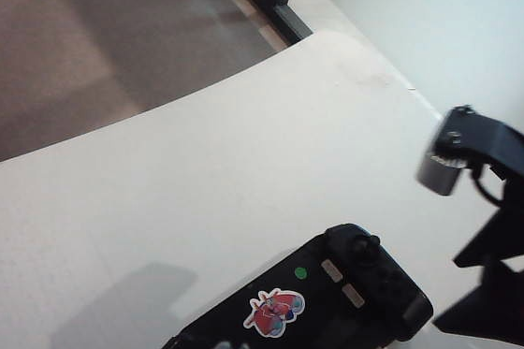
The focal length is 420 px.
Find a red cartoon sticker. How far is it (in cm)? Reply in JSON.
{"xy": [277, 309], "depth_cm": 31.8}
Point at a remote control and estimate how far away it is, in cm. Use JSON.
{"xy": [337, 298], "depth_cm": 33.5}
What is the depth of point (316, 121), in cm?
47.6
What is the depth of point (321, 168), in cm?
44.0
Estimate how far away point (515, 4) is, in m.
1.044
